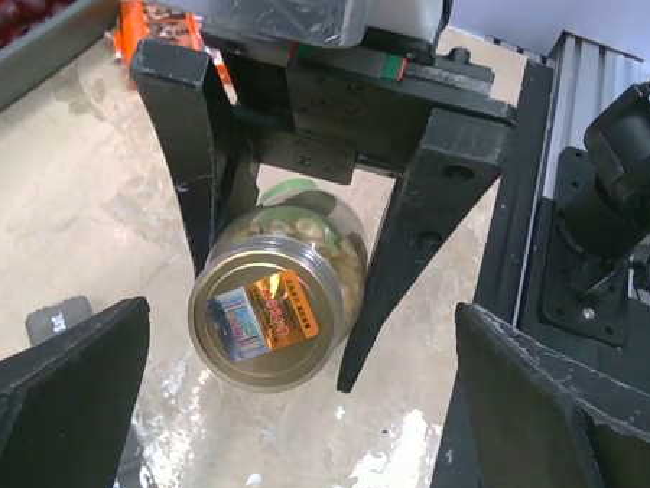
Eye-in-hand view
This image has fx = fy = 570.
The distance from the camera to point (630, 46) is 64.1 centimetres.
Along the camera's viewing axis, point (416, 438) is 38.4 centimetres out.
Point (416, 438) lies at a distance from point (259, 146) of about 25.5 centimetres.
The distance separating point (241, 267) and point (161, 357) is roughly 26.1 centimetres.
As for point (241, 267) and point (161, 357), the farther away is point (161, 357).
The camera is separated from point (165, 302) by 40.6 centimetres.
